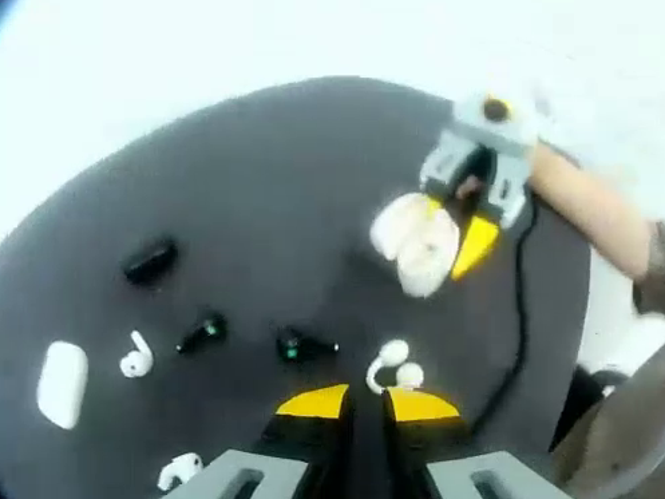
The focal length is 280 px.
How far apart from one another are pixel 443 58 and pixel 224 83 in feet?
1.726

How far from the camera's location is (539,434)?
0.105 metres

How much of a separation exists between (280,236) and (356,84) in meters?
0.583

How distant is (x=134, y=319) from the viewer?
16.2 cm

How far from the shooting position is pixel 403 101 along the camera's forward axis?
533mm

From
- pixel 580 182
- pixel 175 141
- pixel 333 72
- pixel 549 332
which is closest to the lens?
pixel 549 332

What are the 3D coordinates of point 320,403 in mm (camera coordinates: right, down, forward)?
(-6, 55, 91)

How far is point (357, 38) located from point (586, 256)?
800 mm

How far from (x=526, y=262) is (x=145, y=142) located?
1.922 feet

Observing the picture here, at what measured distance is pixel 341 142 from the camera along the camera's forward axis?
13.88 inches

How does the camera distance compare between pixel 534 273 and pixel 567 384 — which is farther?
pixel 534 273

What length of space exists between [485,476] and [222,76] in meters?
0.692

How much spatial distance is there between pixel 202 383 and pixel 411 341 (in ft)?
0.412

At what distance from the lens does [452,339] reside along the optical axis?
158mm

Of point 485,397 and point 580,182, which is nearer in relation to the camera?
point 485,397

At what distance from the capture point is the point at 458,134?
0.753 feet

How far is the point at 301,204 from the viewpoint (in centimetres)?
25.3

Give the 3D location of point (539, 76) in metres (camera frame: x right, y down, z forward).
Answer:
(0.442, -0.395, 0.413)

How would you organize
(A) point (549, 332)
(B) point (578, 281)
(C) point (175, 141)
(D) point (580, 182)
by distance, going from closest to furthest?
(A) point (549, 332) < (B) point (578, 281) < (D) point (580, 182) < (C) point (175, 141)

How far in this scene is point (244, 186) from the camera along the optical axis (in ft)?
0.905

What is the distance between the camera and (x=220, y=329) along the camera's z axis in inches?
6.29

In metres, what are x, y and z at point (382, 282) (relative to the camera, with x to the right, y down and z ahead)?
(0.034, 0.023, 0.190)
